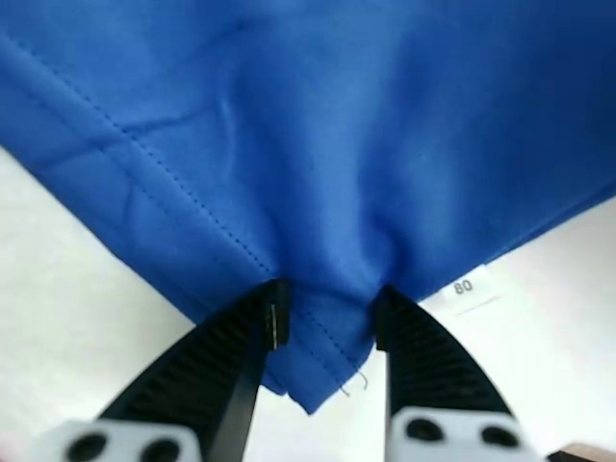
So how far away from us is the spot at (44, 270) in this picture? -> 12.3 centimeters
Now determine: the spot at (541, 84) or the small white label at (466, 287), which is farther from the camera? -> The small white label at (466, 287)
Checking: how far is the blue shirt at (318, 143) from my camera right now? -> 11.0 centimeters
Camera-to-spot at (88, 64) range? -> 10.5 centimeters
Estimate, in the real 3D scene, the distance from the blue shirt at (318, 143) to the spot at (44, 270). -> 8.5 centimeters
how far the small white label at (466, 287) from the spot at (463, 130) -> 4.5 centimeters
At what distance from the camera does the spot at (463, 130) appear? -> 11.2 centimeters
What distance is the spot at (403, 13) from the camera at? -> 9.9 centimeters
